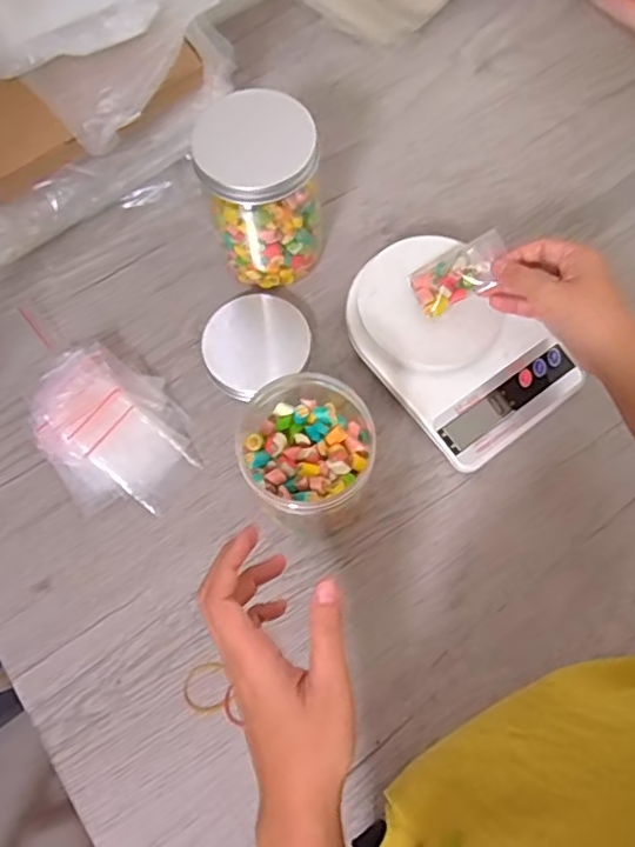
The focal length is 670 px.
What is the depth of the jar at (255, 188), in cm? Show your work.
Endpoints: (257, 88), (259, 289)
Real size ≈ 15.6 cm
Size in the image = √((259 - 257)² + (289 - 88)²) = 201 px
Distance = focal length · real size / size in the image = 670 · 15.6 / 201 = 52.0 cm
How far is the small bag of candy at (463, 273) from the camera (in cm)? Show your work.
Endpoints: (415, 297), (505, 249)
Real size ≈ 7.8 cm
Size in the image = √((505 - 415)² + (297 - 249)²) = 102 px
Distance = focal length · real size / size in the image = 670 · 7.8 / 102 = 51.2 cm
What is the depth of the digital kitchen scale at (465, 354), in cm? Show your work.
Endpoints: (376, 255), (527, 432)
Real size ≈ 18.2 cm
Size in the image = √((527 - 376)² + (432 - 255)²) = 233 px
Distance = focal length · real size / size in the image = 670 · 18.2 / 233 = 52.3 cm
